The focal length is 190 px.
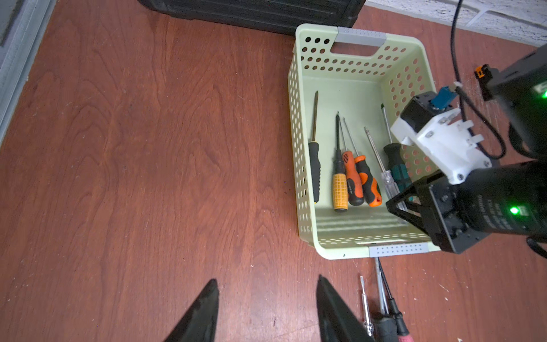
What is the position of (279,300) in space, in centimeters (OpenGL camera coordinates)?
(1.3, -16.2, -26.7)

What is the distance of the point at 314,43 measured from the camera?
0.287m

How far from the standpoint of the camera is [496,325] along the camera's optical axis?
0.313 meters

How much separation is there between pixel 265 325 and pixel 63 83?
1.432 feet

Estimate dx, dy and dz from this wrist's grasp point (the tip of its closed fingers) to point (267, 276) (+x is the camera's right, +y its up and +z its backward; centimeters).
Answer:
(-0.2, -8.2, -17.7)

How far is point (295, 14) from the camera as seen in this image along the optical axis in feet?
1.044

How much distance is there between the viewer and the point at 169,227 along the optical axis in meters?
0.265

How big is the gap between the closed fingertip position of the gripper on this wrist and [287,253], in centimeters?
19.8

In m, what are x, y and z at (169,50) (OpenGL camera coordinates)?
(-0.168, 0.197, -0.322)

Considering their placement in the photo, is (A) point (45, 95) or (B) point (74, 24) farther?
(B) point (74, 24)

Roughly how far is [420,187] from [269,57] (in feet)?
0.991

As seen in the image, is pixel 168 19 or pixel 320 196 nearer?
pixel 320 196

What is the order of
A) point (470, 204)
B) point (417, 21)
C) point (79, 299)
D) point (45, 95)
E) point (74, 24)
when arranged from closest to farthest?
point (470, 204)
point (79, 299)
point (45, 95)
point (74, 24)
point (417, 21)

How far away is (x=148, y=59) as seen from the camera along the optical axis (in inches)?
12.31

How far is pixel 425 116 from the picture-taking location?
0.654ft

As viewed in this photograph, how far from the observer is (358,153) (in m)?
0.331

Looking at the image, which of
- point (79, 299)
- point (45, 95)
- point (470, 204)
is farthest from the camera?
point (45, 95)

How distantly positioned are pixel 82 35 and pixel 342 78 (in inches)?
17.15

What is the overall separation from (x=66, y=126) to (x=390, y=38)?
0.489 meters

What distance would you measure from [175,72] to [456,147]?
0.386 metres

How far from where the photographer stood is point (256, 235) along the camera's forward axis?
28.1cm

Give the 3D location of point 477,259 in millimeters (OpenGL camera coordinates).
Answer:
(360, -134, -331)

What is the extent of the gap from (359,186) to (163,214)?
28.8 cm

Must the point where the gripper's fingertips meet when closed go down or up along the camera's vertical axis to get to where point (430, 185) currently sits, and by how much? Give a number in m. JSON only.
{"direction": "up", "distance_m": 0.042}

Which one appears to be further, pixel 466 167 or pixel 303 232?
pixel 303 232

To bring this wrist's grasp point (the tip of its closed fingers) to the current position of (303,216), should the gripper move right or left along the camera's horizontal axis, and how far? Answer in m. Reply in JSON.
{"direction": "right", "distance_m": 0.046}

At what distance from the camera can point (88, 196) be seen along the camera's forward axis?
0.846 feet
